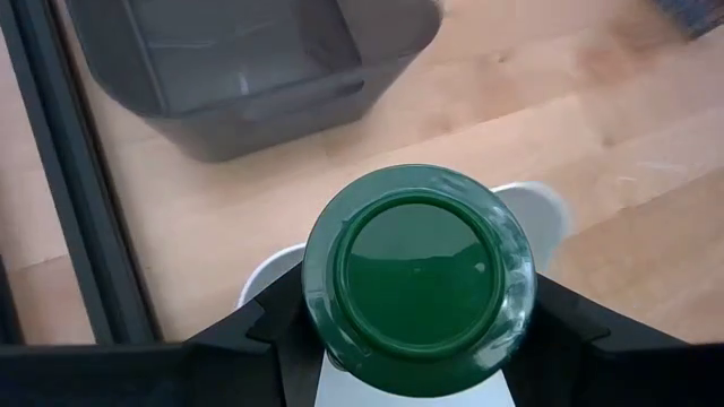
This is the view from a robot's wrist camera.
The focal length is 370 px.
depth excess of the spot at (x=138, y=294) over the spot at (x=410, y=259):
9.8 centimeters.
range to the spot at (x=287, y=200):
20.8 centimeters.
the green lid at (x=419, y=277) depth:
7.0 centimeters.
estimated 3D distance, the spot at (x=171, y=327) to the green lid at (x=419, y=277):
16.4 centimeters.
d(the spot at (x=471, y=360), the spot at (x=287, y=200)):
15.8 centimeters.
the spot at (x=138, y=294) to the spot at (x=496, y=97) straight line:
24.3 centimeters.
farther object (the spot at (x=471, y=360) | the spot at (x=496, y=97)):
The spot at (x=496, y=97).
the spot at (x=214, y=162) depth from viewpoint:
20.1 centimeters.
